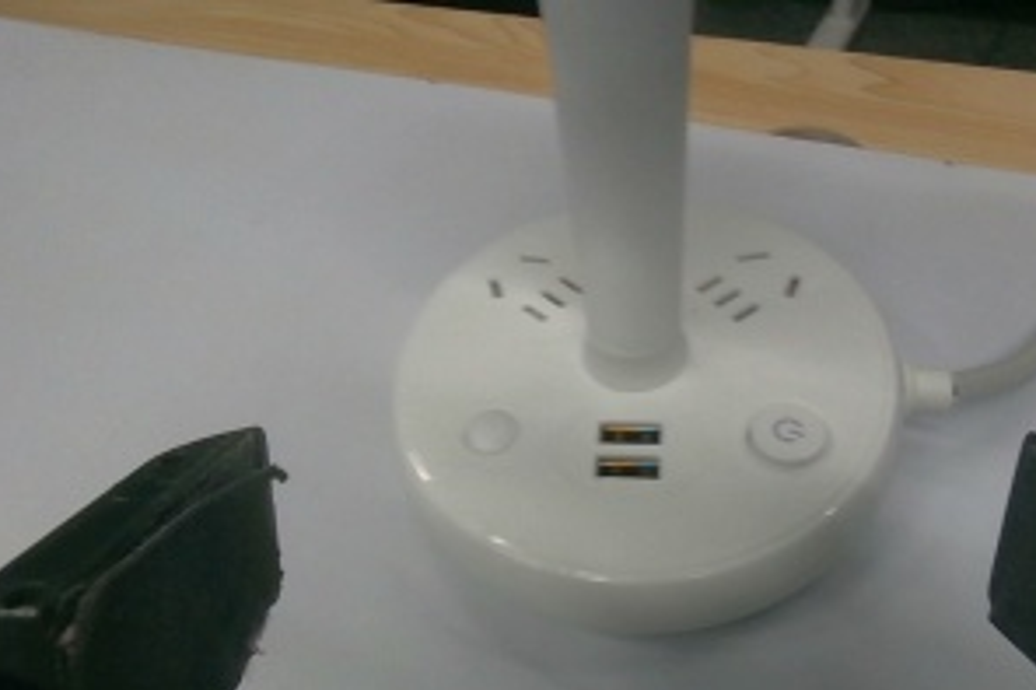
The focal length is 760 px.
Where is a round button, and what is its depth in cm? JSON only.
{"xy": [785, 429], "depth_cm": 15.8}
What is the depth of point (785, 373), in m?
0.168
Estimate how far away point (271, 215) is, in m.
0.276
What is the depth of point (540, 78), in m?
0.347
